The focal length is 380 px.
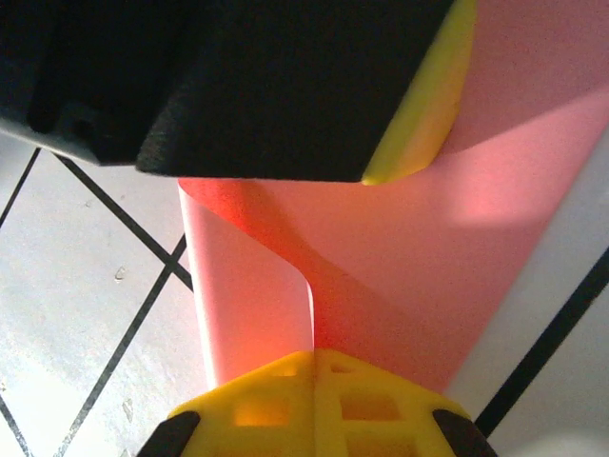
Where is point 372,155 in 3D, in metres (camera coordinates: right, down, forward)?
(0.012, -0.013, 0.064)

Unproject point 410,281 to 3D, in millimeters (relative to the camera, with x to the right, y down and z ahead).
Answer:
(27, 12, 95)

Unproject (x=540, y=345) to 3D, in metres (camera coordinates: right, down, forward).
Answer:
(0.052, 0.025, 0.082)

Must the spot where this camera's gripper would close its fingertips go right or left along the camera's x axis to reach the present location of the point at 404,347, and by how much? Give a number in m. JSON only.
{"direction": "right", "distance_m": 0.023}

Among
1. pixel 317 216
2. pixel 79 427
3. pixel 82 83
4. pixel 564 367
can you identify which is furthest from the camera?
pixel 79 427

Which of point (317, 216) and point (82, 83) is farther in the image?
point (317, 216)

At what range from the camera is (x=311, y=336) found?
0.343 ft

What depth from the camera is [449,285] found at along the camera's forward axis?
9.1 centimetres

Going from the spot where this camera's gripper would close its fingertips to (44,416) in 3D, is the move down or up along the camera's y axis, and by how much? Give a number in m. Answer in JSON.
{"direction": "down", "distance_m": 0.038}

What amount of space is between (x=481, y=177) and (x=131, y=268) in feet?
0.39

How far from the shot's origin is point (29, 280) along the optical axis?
6.35 inches

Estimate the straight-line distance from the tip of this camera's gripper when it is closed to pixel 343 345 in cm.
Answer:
1.2

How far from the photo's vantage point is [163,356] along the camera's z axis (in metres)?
0.12

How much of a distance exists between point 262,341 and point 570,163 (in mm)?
90

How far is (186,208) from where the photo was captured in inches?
4.86

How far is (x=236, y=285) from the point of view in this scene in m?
0.11

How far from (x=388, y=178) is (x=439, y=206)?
3.3 cm

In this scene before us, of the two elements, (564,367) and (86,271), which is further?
(86,271)

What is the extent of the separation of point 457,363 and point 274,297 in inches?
2.01

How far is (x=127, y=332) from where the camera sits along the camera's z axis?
134 millimetres

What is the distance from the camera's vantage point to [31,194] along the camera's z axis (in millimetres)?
168

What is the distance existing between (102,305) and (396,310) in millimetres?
110

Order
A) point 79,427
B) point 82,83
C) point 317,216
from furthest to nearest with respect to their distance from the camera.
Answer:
point 79,427
point 317,216
point 82,83

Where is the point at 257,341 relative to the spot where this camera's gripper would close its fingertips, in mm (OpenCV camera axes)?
(-16, -2, 17)

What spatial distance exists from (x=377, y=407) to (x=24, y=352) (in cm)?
15.8

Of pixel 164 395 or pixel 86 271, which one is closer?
pixel 164 395

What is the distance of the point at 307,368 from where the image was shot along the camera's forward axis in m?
0.08
